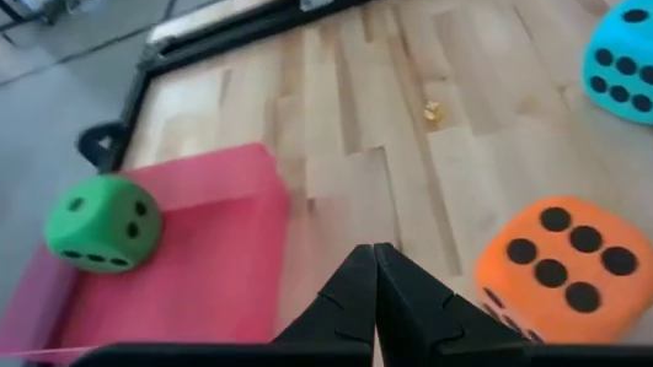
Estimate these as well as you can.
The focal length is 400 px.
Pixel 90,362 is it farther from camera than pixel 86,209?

No

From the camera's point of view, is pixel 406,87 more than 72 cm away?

No

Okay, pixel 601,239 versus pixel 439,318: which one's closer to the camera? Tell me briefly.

Looks like pixel 439,318.

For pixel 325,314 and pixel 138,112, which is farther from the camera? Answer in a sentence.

The more distant is pixel 138,112.

